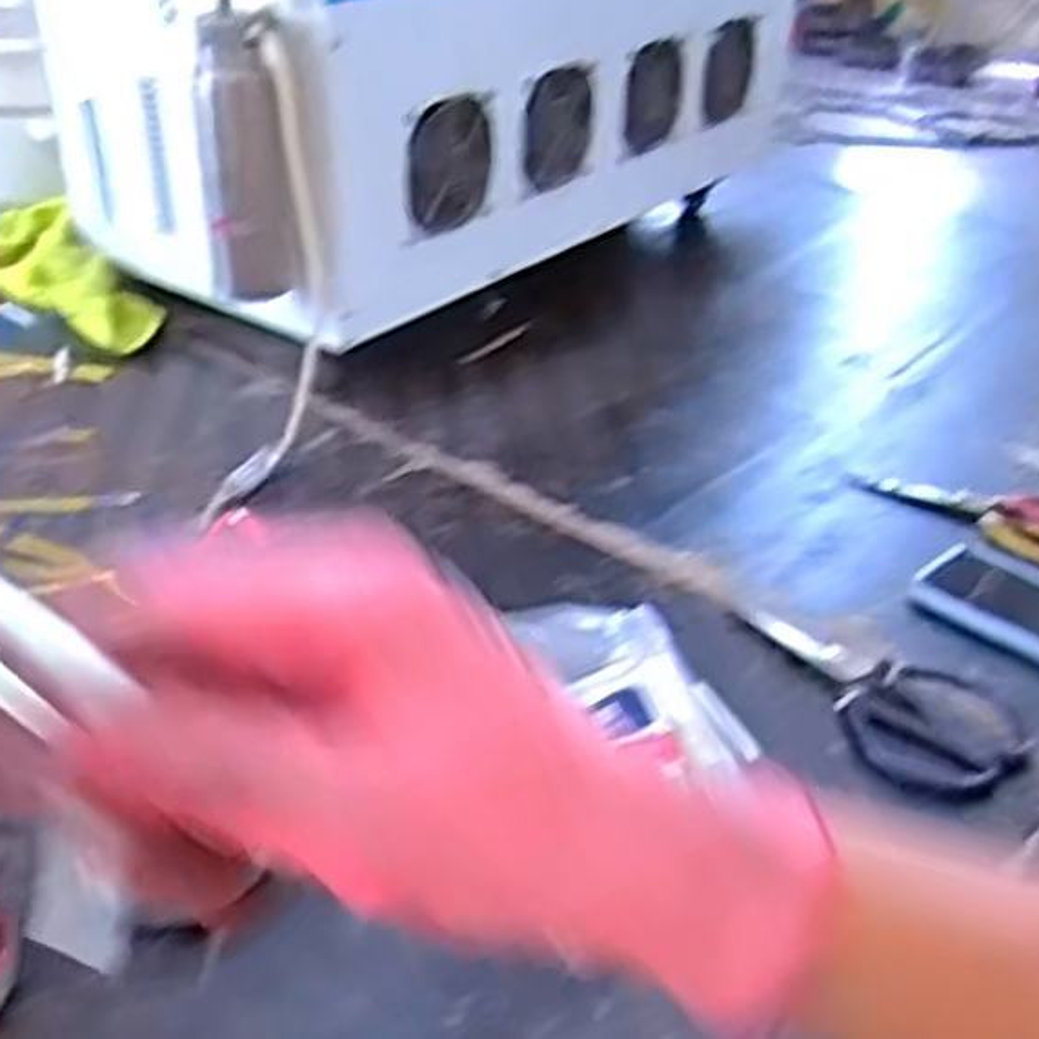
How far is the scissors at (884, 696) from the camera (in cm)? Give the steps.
Opposite edges: (737, 619), (1019, 717)
Actual span parallel to the image plane ≈ 17.6 cm
Span in the image = √((1019 − 737)² + (717 − 619)²) = 299 px
Focal length ≈ 1240 px
Depth = focal length × actual span / span in the image = 1240 × 17.6 / 299 = 73.0 cm
